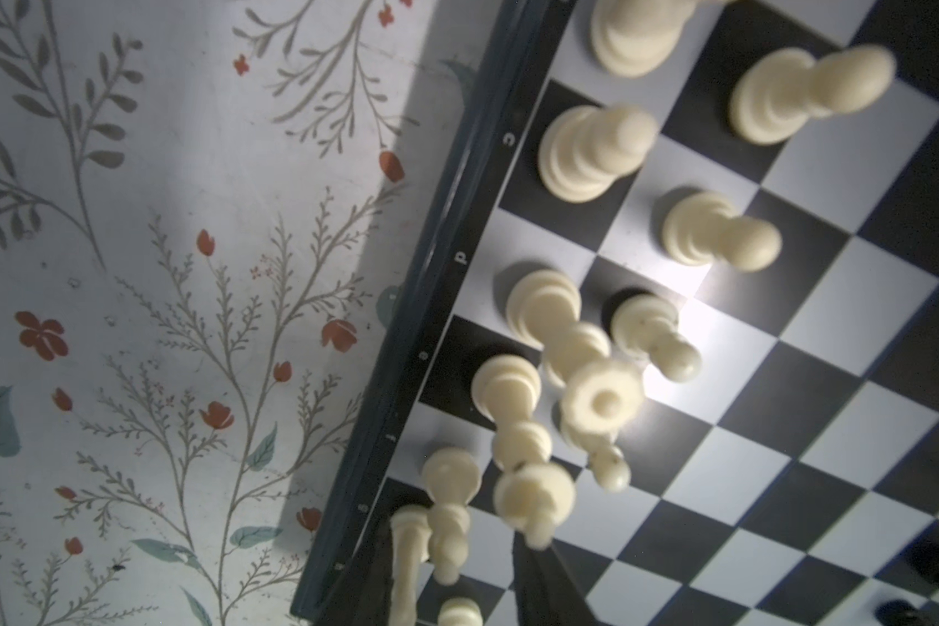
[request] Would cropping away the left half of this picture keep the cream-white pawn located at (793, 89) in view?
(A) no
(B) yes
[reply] B
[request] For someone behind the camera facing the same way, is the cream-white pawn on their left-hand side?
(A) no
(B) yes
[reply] A
